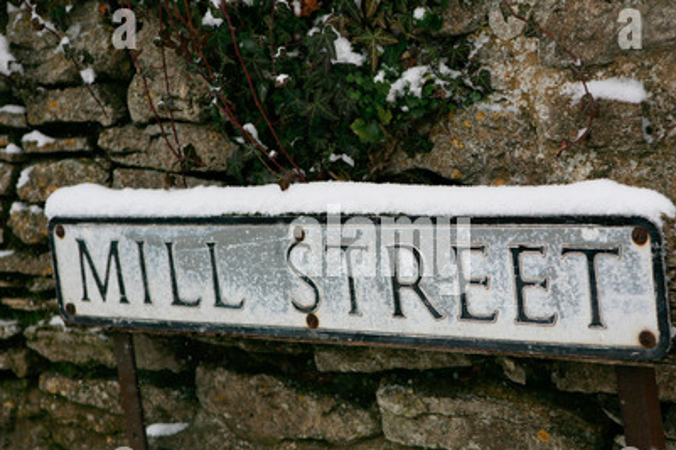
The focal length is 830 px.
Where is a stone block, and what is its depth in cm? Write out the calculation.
Location: (493, 423)
Opposite edges: (380, 405), (602, 442)
Size in pixels = sqrt((602 - 380)^2 + (442 - 405)^2) = 225 px
True size ≈ 31.0 cm
Distance from the camera = focal length * true size / size in pixels = 830 * 31.0 / 225 = 114.4 cm
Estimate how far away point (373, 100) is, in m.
1.145
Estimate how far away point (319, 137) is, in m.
1.185
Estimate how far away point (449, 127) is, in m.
1.136
